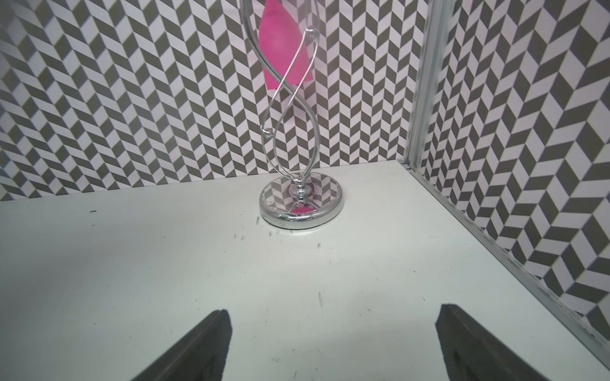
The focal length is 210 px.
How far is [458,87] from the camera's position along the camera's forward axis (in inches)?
14.56

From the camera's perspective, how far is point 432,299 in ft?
0.77

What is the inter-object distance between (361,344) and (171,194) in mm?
405

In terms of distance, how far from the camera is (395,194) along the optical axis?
1.337 feet

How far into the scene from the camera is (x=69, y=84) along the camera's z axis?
0.38m

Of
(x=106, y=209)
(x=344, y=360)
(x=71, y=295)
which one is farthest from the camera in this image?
(x=106, y=209)

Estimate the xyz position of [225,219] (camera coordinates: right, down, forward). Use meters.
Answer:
(-0.137, 0.041, 0.353)

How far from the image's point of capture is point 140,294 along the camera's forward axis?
0.24m

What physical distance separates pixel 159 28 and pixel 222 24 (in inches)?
4.03

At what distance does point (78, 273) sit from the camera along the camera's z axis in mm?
268

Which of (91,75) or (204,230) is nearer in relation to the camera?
(204,230)

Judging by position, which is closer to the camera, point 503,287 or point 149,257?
point 503,287

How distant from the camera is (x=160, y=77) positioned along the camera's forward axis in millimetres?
387

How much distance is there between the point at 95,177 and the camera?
0.46 meters

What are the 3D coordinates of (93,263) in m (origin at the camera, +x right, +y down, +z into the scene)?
(-0.285, 0.086, 0.282)

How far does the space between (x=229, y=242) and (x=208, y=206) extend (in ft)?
0.35

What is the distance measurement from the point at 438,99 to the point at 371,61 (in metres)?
0.15

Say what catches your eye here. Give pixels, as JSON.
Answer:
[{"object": "chrome wire rack", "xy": [302, 204]}]
